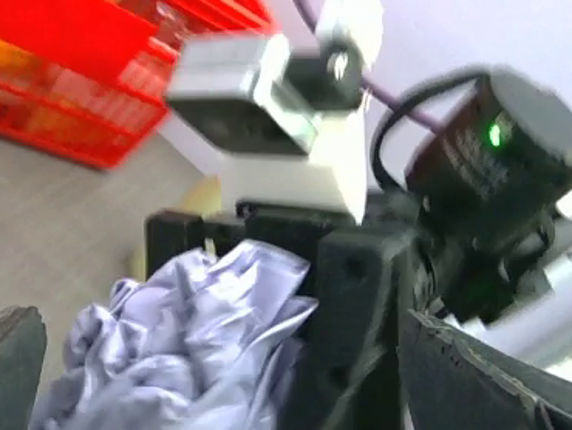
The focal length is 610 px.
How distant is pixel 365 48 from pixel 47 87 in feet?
1.352

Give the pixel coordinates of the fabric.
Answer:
[172, 415]

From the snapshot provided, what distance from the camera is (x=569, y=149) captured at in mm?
225

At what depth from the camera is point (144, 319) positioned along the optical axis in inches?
6.68

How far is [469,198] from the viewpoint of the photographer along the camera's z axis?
0.787 feet

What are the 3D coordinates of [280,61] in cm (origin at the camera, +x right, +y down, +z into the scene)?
(-0.2, -4.7, 19.0)

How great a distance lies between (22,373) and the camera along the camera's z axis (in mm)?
128

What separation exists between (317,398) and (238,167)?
9.1cm

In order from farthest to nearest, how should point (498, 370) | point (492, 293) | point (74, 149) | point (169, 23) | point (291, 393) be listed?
point (74, 149) > point (169, 23) > point (492, 293) > point (291, 393) > point (498, 370)

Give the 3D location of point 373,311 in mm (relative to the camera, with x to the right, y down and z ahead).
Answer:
(25, 28, 174)

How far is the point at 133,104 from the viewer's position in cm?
58.8

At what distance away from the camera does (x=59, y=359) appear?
45.3 centimetres

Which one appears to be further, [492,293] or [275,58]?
[492,293]

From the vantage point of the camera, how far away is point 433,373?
0.409 ft

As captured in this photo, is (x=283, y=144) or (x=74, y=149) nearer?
(x=283, y=144)

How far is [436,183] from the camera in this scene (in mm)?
248

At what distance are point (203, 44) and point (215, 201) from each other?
324 mm

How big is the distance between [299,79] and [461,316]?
6.75 inches
